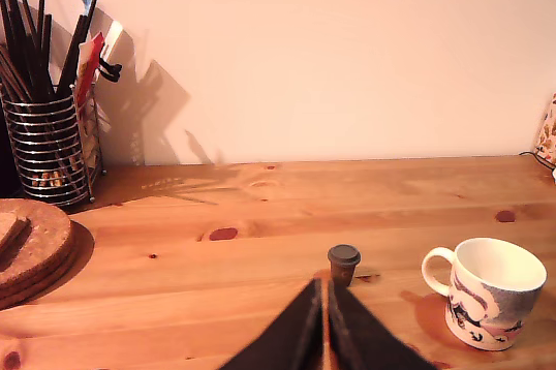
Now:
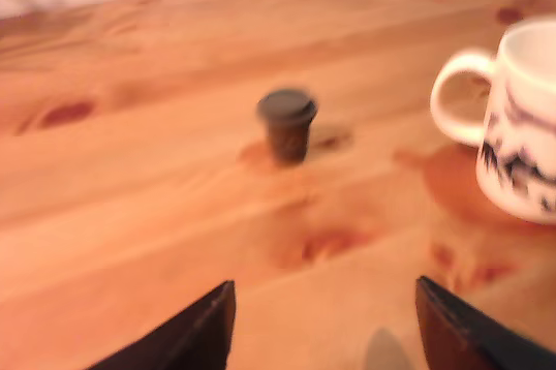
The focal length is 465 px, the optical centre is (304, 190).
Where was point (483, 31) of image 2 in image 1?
[483, 224]
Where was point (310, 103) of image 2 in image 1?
[357, 255]
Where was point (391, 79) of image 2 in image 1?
[412, 245]
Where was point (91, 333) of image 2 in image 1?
[231, 348]
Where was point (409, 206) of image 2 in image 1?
[401, 322]
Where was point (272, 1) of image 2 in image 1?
[350, 179]
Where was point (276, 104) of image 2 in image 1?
[339, 252]
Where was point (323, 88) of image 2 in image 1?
[370, 244]
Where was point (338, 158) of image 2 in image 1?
[368, 288]
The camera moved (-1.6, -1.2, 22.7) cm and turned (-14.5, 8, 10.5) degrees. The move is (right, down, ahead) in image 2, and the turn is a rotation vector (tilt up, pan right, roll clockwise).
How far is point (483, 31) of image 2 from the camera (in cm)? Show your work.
Same point in image 1: (483, 224)
Lens distortion: small
Corrected for the turn = (483, 224) rotated by (14.5, -8, -10.5) degrees = (407, 80)
Parallax in x = 407 - 483 = -76 px
Pixels from centre = 407 - 304 = 103 px
Depth = (focal length * move right - pixels from centre * move ahead) / parallax = (465 * (-1.6) - 103 * 22.7) / (-76) = (-744 - 2338.1) / (-76) = -3082.1 / (-76) = 40.6 cm
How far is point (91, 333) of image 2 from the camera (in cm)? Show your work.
Same point in image 1: (231, 348)
Lens distortion: small
Corrected for the turn = (231, 348) rotated by (14.5, -8, -10.5) degrees = (188, 244)
Parallax in x = 188 - 91 = 97 px
Pixels from centre = 188 - 304 = -116 px
Depth = (focal length * move right - pixels from centre * move ahead) / parallax = (465 * (-1.6) - (-116) * 22.7) / 97 = (-744 - (-2633.2)) / 97 = 1889.2 / 97 = 19.5 cm
